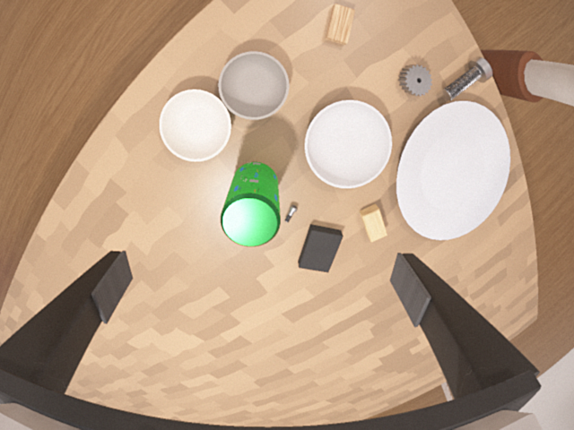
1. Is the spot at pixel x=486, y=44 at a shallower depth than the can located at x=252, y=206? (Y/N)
N
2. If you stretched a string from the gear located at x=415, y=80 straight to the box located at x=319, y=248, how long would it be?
Roughly 286 mm in a straight line.
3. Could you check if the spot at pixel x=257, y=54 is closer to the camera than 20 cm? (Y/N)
N
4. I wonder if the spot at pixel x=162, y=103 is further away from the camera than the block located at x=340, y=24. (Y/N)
Y
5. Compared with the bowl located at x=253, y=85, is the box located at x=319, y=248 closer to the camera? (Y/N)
N
